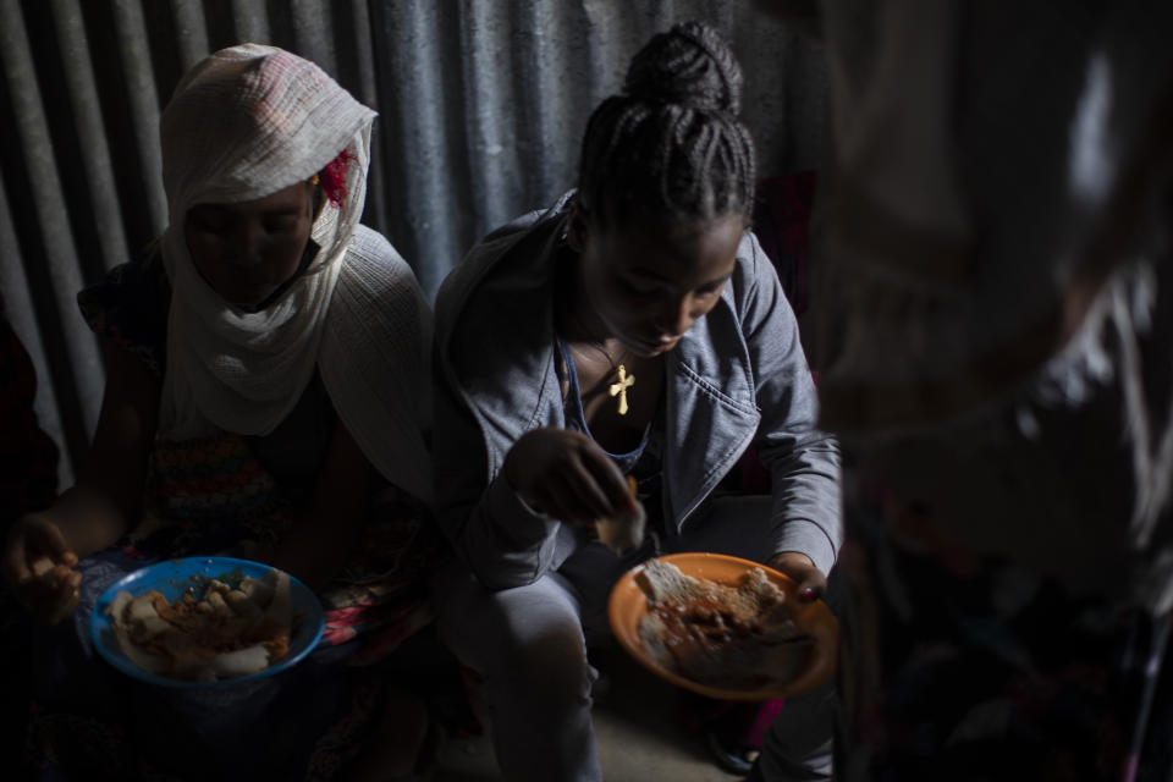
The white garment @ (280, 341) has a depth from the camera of 156 centimeters.
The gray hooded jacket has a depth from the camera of 152 centimeters.
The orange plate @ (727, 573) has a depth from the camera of 148 centimeters.
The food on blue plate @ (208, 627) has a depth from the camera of 143 centimeters.
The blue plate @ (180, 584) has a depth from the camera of 147 centimeters.
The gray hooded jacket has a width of 47 centimeters.
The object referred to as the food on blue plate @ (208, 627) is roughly 20 centimeters long.
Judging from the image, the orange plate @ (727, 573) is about 25 centimeters long.
